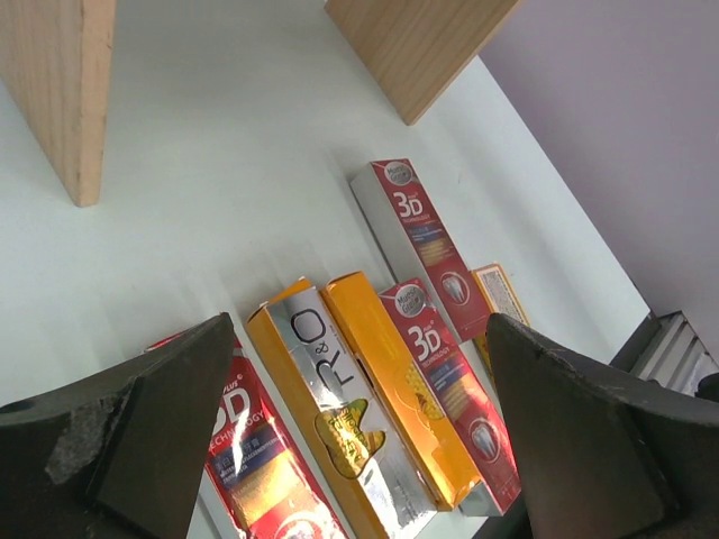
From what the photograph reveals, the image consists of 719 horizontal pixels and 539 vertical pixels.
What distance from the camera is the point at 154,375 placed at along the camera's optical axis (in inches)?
3.75

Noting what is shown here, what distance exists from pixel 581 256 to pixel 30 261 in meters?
0.655

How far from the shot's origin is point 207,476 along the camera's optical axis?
249 mm

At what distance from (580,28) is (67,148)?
759mm

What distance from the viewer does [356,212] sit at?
0.446 metres

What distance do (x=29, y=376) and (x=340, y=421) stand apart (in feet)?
0.623

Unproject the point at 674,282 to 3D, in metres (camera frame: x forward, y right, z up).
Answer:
(0.725, 0.519, -0.016)

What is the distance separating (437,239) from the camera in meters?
0.433

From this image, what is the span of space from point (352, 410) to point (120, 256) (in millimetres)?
196

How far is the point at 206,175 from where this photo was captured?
37.3 centimetres

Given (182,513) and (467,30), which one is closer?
(182,513)

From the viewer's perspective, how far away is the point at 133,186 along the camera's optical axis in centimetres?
33.5

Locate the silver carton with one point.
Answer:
[337, 404]

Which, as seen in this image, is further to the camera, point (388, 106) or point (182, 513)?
point (388, 106)

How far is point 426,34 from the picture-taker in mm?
494

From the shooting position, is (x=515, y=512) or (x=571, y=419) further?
(x=515, y=512)

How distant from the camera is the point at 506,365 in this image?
130 millimetres

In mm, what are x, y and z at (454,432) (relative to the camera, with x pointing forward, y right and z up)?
(337, 70, -123)
